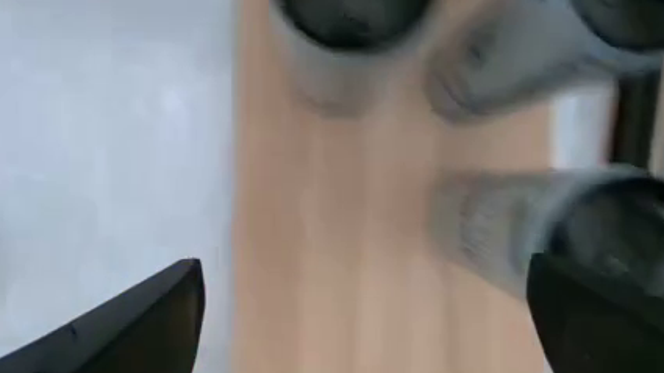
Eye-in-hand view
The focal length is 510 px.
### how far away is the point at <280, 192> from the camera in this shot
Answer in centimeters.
approximately 31.2 cm

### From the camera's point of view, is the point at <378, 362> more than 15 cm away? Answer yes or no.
yes

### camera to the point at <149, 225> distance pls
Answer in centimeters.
approximately 35.1 cm

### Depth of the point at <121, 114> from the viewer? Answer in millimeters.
approximately 349 mm

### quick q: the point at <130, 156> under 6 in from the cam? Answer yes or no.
no

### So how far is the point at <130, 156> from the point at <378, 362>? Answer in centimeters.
approximately 21.6 cm

